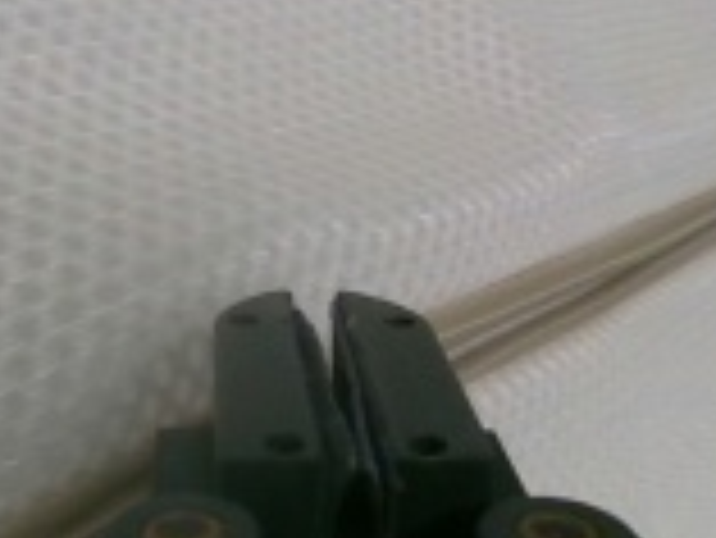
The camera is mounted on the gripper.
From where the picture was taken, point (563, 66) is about 8.7 inches away.
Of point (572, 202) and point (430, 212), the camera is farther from point (572, 202).
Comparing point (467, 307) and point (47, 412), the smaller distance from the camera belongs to point (47, 412).
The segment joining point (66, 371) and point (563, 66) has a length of 5.6 inches.
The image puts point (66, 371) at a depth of 4.6 inches.
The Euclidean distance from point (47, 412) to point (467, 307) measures 3.5 inches.
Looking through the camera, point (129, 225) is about 5.3 inches away.
